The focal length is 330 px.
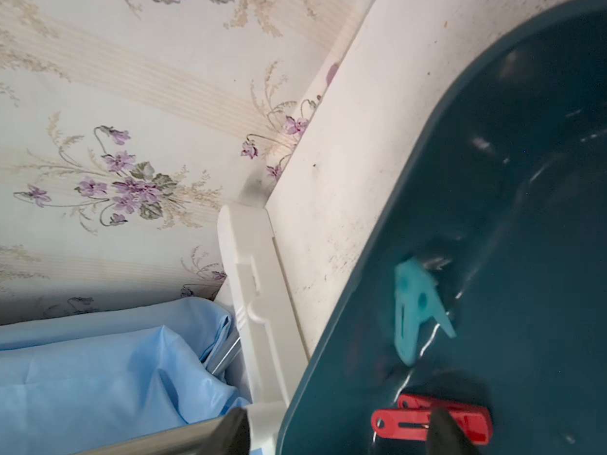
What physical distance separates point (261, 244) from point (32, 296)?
299 mm

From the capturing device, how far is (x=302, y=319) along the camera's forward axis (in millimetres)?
278

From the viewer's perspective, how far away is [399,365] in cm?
17.8

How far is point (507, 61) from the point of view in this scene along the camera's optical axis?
102mm

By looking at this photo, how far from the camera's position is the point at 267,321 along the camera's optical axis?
26.8 cm

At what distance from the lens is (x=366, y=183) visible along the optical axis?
237 millimetres

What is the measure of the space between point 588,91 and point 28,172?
408mm

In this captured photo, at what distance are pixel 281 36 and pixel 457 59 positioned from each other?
0.171 m

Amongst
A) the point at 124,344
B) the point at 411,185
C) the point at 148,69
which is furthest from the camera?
the point at 124,344

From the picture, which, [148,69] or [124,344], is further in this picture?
[124,344]

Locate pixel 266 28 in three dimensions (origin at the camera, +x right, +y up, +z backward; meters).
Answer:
(-0.030, 0.159, -0.292)

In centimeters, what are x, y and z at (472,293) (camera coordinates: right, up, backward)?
(8.4, -3.0, -15.2)

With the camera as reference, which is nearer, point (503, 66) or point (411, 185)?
point (503, 66)

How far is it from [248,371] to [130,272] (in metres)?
0.256

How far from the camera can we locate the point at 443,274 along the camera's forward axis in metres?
0.158

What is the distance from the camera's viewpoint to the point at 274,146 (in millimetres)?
369

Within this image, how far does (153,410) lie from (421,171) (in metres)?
0.380

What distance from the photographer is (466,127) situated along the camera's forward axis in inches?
4.87

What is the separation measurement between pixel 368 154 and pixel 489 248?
116 millimetres

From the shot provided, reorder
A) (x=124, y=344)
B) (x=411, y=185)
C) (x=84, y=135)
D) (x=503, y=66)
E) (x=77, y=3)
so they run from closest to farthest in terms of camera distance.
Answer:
(x=503, y=66), (x=411, y=185), (x=77, y=3), (x=84, y=135), (x=124, y=344)

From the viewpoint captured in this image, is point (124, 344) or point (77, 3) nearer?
point (77, 3)

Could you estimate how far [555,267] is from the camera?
12.5 centimetres

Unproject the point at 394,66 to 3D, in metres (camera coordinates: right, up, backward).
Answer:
(0.064, 0.104, -0.226)
